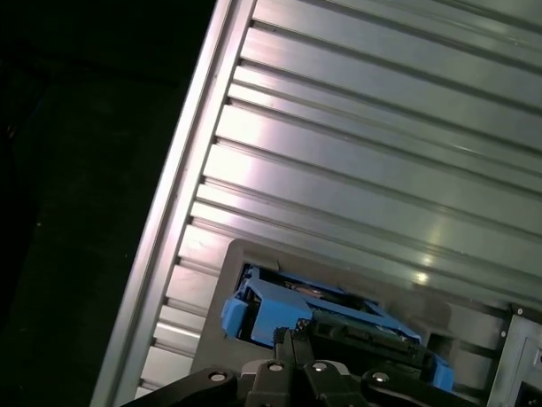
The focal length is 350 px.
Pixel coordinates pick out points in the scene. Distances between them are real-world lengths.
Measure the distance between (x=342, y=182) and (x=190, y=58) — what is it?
99.2cm

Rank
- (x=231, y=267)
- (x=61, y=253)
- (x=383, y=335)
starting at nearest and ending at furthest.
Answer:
(x=383, y=335), (x=231, y=267), (x=61, y=253)

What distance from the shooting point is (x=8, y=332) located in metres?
1.10

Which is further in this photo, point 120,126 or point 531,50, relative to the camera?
point 120,126

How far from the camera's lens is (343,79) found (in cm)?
33.9

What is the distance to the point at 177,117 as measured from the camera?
45.06 inches

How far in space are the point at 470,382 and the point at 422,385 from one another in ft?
0.97

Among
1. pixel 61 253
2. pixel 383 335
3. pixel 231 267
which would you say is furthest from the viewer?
pixel 61 253

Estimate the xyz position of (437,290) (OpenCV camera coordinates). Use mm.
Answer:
(160, 83, 334)

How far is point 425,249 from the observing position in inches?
13.21

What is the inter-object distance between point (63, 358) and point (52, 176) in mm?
587

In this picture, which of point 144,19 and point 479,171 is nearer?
point 479,171

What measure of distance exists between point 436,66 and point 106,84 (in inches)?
43.39

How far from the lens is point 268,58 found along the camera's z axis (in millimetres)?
339

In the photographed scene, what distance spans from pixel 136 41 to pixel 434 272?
1183 millimetres

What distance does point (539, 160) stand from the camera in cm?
34.0

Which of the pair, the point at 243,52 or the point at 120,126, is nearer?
the point at 243,52

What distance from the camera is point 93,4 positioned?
45.71 inches

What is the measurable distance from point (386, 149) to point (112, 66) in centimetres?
110.9

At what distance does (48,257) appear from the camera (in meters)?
1.12

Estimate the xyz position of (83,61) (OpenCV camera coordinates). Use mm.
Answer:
(-611, -463, 1134)

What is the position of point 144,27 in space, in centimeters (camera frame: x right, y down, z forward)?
(-41.9, -58.6, 115.9)

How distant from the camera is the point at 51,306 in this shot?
1.11 m
